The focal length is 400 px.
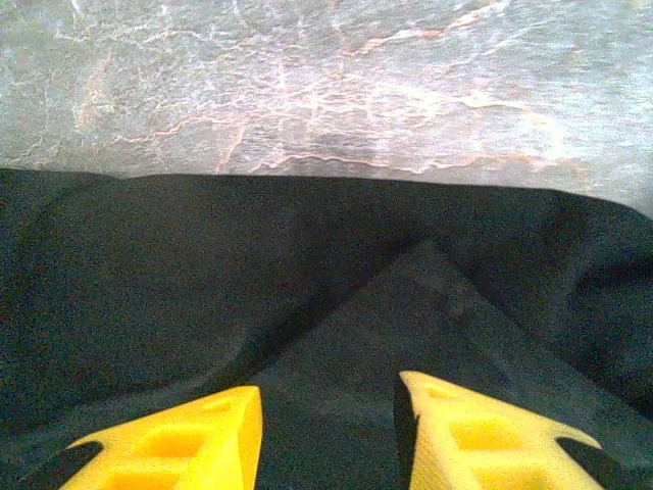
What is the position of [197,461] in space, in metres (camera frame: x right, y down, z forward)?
(-0.020, 0.035, 0.064)

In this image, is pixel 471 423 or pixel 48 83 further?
pixel 48 83

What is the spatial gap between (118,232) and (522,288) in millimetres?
126

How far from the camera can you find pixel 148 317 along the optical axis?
4.91 inches

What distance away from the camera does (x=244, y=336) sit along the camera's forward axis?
0.419 ft

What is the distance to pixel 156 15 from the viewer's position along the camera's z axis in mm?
128

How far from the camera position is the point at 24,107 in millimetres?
134

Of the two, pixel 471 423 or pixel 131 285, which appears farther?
pixel 131 285

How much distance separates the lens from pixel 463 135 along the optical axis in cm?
13.4

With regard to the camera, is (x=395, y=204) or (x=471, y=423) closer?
(x=471, y=423)

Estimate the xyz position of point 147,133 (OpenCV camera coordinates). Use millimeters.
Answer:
(-59, -38, 135)

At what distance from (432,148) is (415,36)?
0.036m

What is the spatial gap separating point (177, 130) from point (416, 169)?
0.082 metres

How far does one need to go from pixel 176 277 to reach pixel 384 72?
0.093 meters

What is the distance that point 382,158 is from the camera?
136 millimetres

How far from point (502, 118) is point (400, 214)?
0.161 ft

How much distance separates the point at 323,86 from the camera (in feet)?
0.432

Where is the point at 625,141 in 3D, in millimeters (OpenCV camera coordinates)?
(102, -35, 133)

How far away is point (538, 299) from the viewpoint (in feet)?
0.405

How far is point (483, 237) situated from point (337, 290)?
0.049 metres

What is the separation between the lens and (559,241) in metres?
0.122
